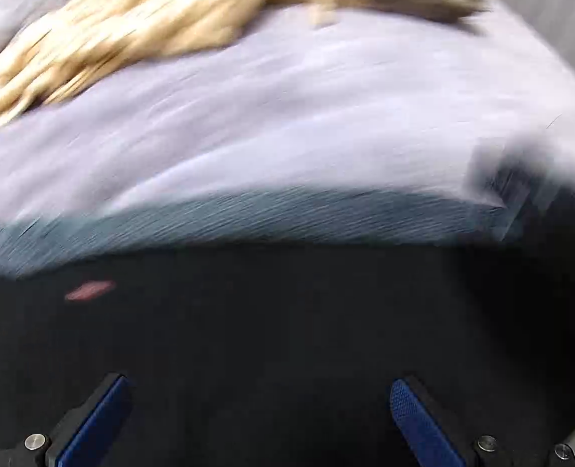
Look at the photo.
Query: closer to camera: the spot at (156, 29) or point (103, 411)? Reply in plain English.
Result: Of the spot at (156, 29) and point (103, 411), the camera is closer to point (103, 411).
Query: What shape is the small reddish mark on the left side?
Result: A small, elongated blob
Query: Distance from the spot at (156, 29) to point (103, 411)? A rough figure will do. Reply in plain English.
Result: The segment joining point (103, 411) and the spot at (156, 29) has a length of 14 in.
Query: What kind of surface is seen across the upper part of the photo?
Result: A pale, whitish-lavender surface that looks like cloth
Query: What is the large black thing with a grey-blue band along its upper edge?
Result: It looks like a piece of dark fabric, possibly a garment.
